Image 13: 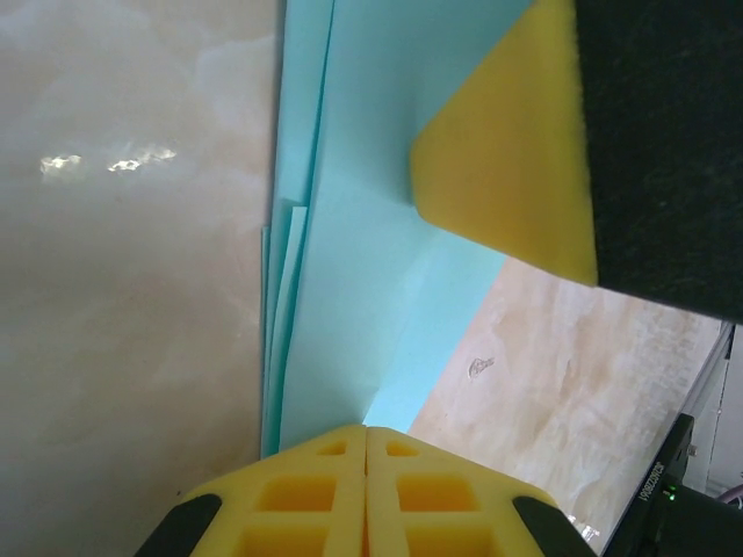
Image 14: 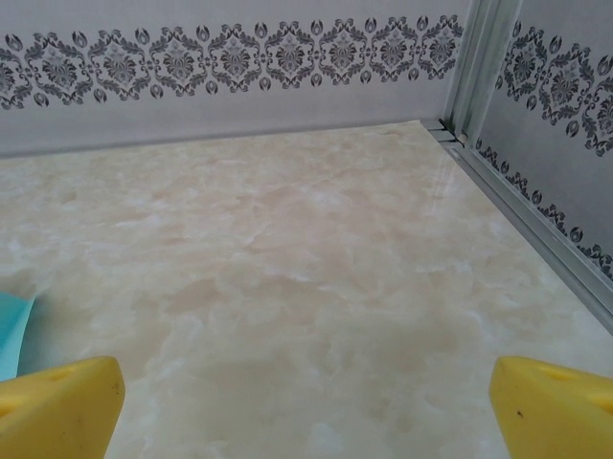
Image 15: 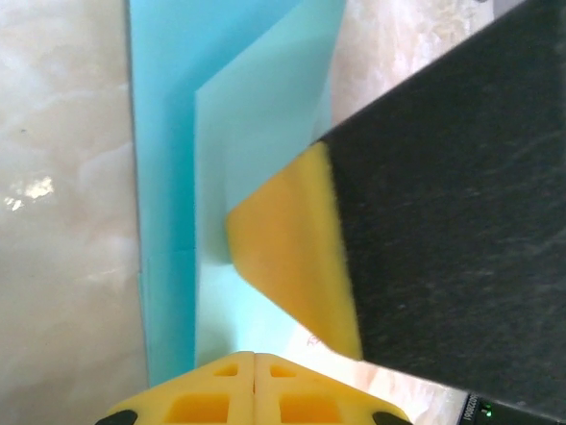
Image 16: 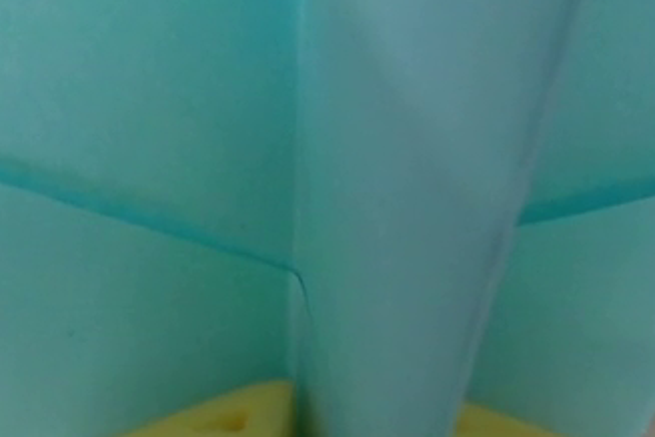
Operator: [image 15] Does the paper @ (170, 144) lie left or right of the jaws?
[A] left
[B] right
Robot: [A]
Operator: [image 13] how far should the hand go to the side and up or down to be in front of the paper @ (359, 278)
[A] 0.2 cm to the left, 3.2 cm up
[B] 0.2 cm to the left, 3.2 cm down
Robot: [A]
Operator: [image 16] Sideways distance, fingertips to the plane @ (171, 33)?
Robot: 1.8 cm to the left
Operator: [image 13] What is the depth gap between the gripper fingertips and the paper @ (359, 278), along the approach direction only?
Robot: 1.4 cm
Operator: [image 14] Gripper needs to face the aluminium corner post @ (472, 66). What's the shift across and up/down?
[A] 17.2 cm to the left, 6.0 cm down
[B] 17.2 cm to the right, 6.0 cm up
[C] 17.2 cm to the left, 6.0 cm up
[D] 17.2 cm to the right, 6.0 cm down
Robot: [B]
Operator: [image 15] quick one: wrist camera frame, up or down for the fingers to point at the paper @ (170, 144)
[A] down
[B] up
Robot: [B]
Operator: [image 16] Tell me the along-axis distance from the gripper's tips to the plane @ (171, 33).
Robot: 1.6 cm
